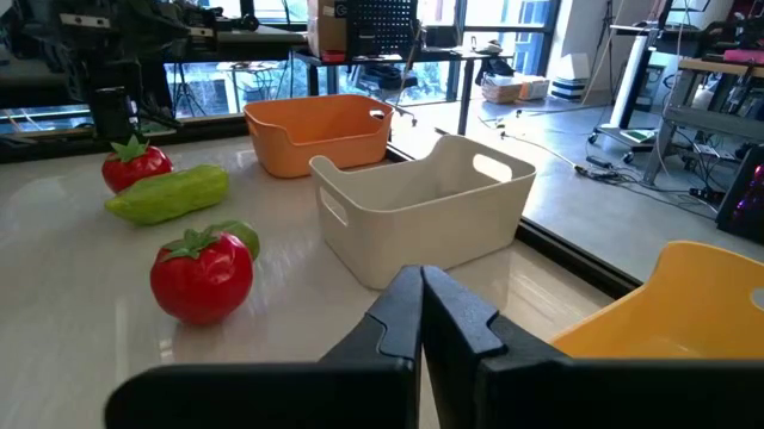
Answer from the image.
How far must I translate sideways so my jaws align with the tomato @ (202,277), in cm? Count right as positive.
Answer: -13.7
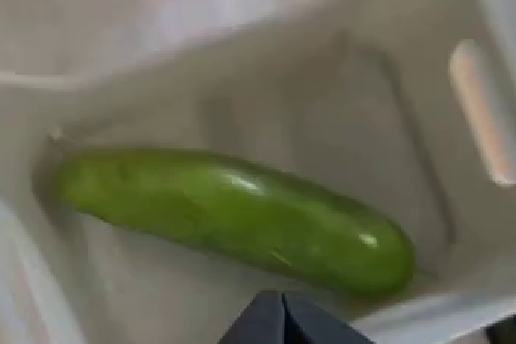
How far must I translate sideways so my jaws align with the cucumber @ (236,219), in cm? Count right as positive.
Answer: -1.3
